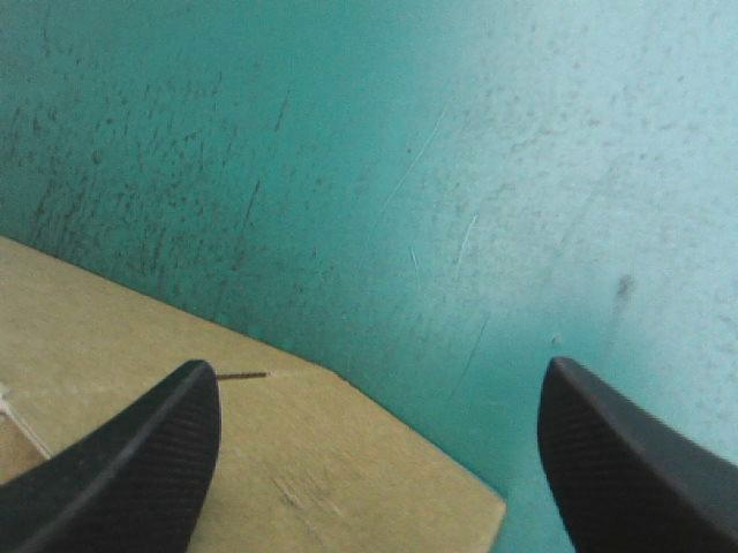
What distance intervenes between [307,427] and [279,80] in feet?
0.648

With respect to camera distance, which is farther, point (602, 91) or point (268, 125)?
point (268, 125)

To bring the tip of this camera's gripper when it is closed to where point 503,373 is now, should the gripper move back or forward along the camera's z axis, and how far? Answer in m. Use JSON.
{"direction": "forward", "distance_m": 0.140}

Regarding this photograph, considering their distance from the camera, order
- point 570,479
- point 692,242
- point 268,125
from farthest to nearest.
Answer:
point 268,125 → point 692,242 → point 570,479

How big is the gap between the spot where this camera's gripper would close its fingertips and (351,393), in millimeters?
158

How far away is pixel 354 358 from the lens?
0.287m

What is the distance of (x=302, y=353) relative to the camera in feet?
0.973

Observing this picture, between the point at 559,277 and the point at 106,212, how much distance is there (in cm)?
26.4

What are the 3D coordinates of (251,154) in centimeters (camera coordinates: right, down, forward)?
(-6.5, -5.3, 32.0)

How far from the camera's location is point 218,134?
0.329m

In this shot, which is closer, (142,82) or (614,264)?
(614,264)

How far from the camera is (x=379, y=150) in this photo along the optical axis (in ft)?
0.966

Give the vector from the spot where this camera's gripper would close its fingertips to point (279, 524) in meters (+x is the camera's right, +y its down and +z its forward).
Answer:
(-0.022, 0.034, 0.015)

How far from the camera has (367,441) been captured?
224mm

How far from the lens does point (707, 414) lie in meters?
0.234

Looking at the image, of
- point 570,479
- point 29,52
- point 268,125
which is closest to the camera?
point 570,479

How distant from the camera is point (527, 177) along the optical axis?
0.268 m

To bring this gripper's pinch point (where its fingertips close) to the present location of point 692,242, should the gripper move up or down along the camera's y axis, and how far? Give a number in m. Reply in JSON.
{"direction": "up", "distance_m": 0.035}

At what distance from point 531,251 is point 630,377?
0.067 meters

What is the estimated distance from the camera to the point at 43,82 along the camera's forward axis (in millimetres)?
377

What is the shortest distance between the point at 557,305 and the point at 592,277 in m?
0.020

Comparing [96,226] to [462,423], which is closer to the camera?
[462,423]

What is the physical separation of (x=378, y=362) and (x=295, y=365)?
41 mm

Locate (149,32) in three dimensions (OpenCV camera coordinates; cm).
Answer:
(-13.4, -13.4, 35.4)

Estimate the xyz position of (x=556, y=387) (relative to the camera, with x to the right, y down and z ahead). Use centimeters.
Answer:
(3.6, 2.7, 11.0)

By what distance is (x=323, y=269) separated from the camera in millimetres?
298

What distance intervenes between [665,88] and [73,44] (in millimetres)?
349
